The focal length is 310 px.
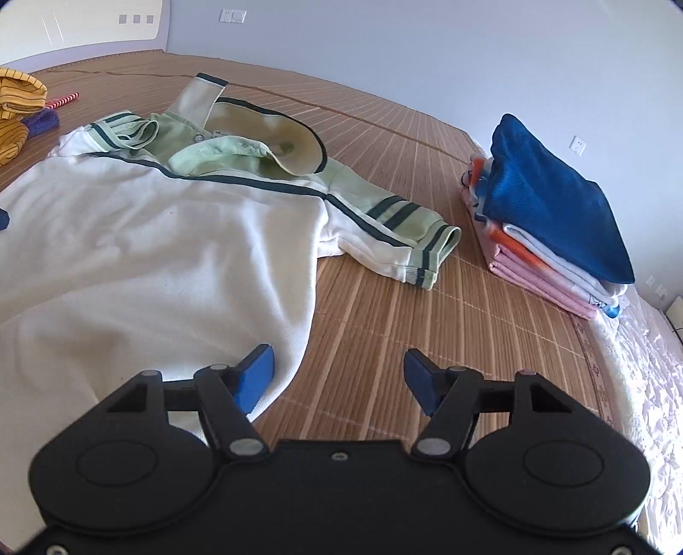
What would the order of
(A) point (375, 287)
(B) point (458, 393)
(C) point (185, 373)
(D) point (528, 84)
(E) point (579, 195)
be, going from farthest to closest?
(D) point (528, 84), (E) point (579, 195), (A) point (375, 287), (C) point (185, 373), (B) point (458, 393)

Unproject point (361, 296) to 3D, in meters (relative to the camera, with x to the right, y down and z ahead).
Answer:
(0.015, 0.011, 0.217)

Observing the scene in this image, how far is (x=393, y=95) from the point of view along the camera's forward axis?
1.46m

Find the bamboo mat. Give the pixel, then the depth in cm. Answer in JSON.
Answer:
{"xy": [384, 307], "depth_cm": 21.5}

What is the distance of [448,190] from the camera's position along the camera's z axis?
0.46 metres

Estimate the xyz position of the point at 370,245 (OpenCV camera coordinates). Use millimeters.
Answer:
(24, -26, 237)

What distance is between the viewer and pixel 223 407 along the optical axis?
6.9 cm

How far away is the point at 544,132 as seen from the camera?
1323mm

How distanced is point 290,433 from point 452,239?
0.23 m

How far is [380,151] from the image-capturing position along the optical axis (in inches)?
20.28

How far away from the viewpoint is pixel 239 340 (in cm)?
15.8

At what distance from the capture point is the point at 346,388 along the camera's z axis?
16.2 centimetres

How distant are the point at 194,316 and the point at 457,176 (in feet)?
1.82

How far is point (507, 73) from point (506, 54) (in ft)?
0.36

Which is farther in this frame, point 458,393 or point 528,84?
point 528,84

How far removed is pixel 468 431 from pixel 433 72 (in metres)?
1.75

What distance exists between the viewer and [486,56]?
1.21 m

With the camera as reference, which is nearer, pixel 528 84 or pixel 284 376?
pixel 284 376
